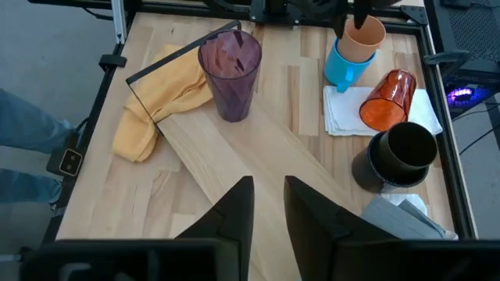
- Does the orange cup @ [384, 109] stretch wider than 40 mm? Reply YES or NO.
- YES
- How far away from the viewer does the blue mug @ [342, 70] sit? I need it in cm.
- 51.8 cm
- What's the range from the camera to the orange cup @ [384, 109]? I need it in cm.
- 50.0 cm
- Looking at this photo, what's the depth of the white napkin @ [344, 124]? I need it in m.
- 0.535 m
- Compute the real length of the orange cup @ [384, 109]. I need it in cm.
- 13.1 cm
